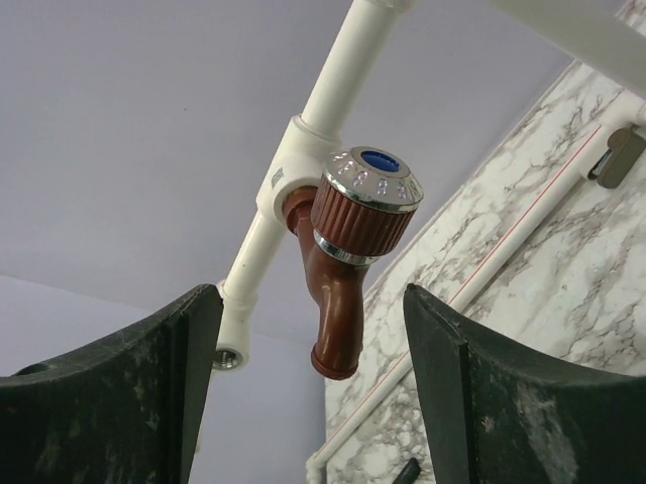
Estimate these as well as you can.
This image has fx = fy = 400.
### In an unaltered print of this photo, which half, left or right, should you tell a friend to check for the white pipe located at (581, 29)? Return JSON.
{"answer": "right"}

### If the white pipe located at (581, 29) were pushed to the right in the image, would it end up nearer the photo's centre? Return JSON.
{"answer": "no"}

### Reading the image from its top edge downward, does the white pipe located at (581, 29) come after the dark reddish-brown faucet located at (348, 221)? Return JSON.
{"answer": "no"}

